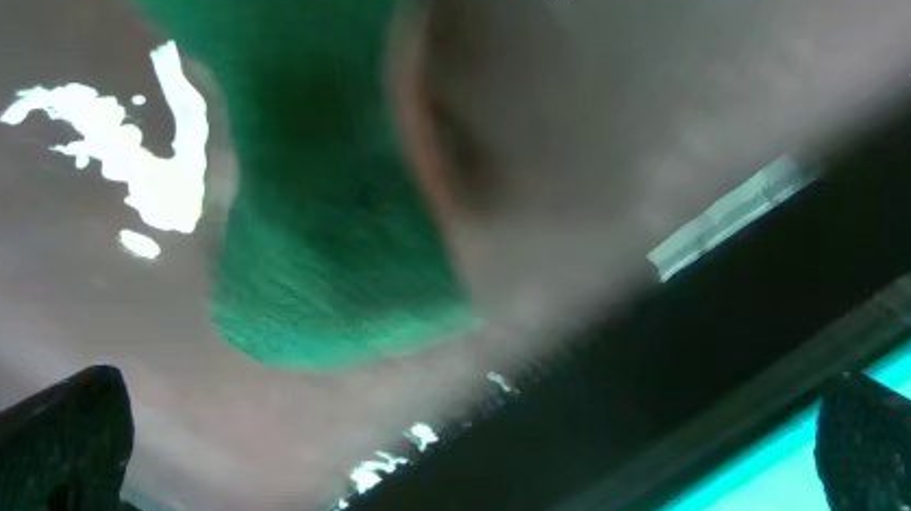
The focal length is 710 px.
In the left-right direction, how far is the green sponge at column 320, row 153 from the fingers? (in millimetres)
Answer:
25 millimetres left.
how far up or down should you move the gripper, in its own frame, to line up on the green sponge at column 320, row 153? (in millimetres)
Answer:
It's 20 millimetres up.
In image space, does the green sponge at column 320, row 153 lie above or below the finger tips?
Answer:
The green sponge at column 320, row 153 appears above the finger tips in the image.
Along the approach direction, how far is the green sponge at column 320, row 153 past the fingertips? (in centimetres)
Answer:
Around 3.6 centimetres to go.
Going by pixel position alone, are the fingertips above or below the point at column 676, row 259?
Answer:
The fingertips appear below the point at column 676, row 259 in the picture.
